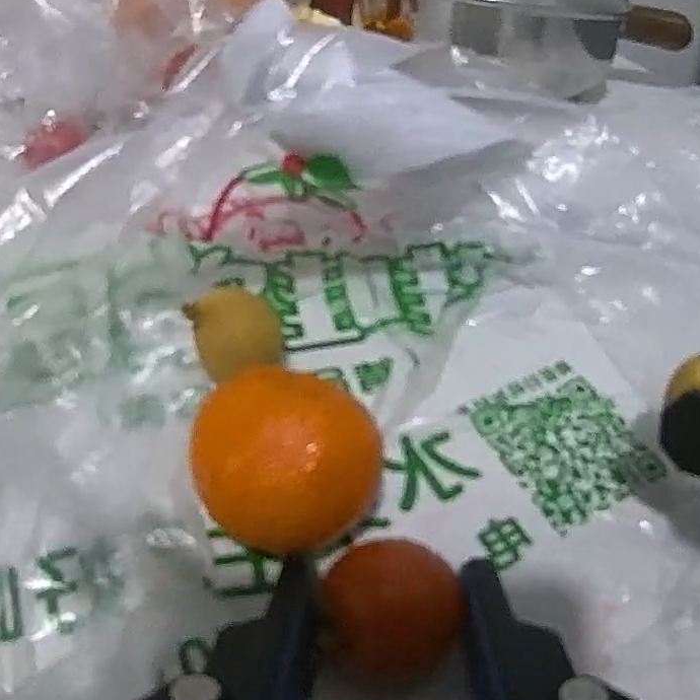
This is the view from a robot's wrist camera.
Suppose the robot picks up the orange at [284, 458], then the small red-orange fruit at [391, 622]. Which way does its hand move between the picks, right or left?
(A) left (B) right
(B) right
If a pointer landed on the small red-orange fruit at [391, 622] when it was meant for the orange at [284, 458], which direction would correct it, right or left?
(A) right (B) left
(B) left
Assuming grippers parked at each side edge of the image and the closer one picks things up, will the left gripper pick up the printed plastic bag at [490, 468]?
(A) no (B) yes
(A) no
